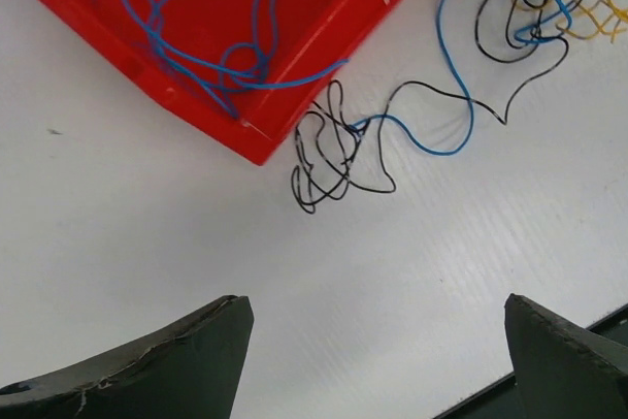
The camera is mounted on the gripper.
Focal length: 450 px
1. How much more must the gripper move forward for its fingers to be level with the red tray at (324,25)?
5.2 inches from the fingertips.
2. Does the hand's line of travel pass the red tray at a distance of 0.7 inches or less? Return a boolean.
false
